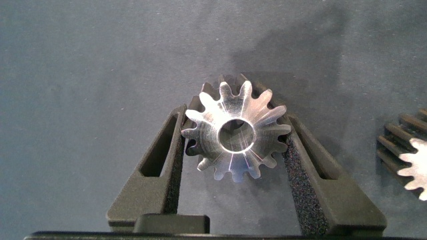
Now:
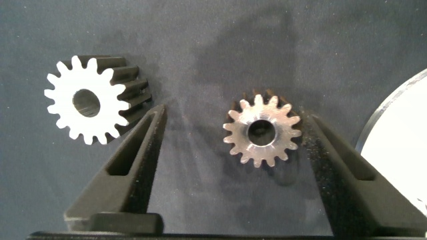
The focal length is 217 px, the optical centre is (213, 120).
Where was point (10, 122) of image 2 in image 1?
[121, 122]
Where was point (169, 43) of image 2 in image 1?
[306, 55]
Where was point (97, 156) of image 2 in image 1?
hidden
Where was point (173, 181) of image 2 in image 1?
[279, 200]
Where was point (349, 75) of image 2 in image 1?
out of view
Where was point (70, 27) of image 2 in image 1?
[198, 33]
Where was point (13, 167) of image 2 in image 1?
[116, 165]
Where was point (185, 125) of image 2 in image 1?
hidden
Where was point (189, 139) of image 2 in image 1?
hidden
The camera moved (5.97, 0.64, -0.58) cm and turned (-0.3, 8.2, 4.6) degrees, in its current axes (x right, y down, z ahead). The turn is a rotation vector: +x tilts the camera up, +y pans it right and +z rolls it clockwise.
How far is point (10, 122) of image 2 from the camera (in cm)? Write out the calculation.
In image 1: (121, 122)
Lens distortion: small
Without the rotation = (121, 122) rotated by (0.3, -8.2, -4.6) degrees = (82, 130)
Disparity in x = 82 − 10 = 72 px
Pixels from centre = 82 − 213 = -131 px
Depth = (focal length × move right − pixels from centre × move ahead) / disparity = (217 × 5.97 − (-131) × (-0.58)) / 72 = (1295.49 − 75.98) / 72 = 1219.51 / 72 = 16.9 cm
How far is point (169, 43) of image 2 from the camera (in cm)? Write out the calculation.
In image 1: (306, 55)
Lens distortion: small
Without the rotation = (306, 55) rotated by (0.3, -8.2, -4.6) degrees = (266, 51)
Disparity in x = 266 − 169 = 97 px
Pixels from centre = 266 − 213 = 53 px
Depth = (focal length × move right − pixels from centre × move ahead) / disparity = (217 × 5.97 − 53 × (-0.58)) / 97 = (1295.49 − (-30.74)) / 97 = 1326.23 / 97 = 13.7 cm
